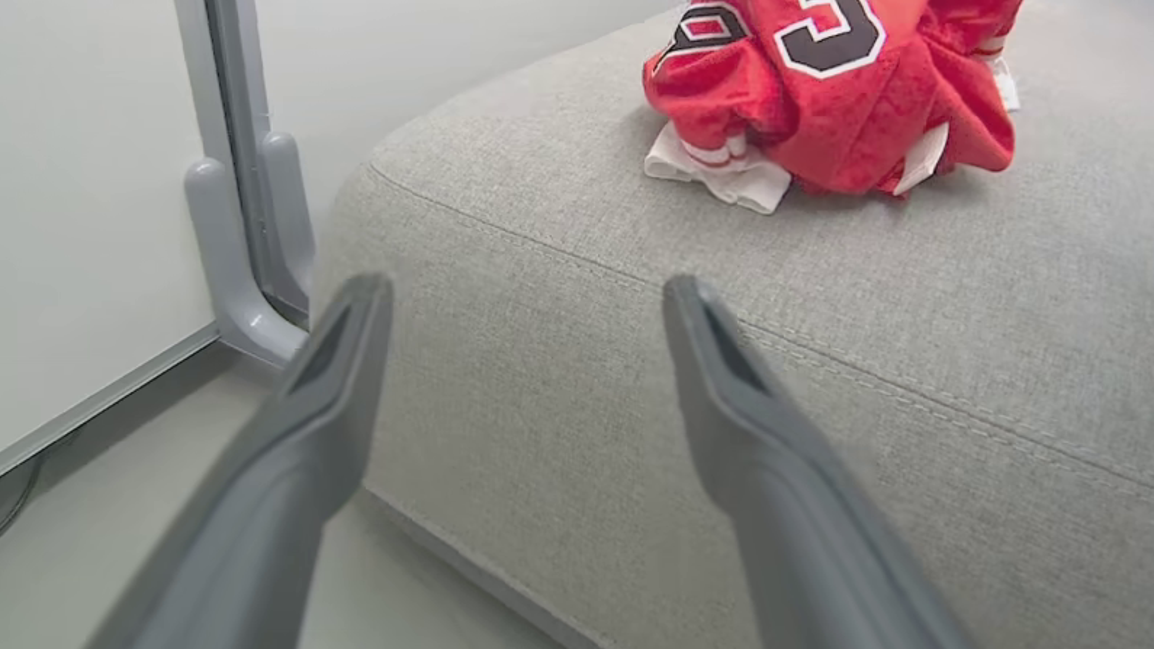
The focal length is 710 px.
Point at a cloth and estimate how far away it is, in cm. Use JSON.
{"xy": [832, 51], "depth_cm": 29.3}
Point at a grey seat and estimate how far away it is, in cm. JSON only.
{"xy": [1077, 341], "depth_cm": 26.8}
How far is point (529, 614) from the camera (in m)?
0.454
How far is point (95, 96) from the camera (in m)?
0.515
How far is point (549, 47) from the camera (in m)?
1.056
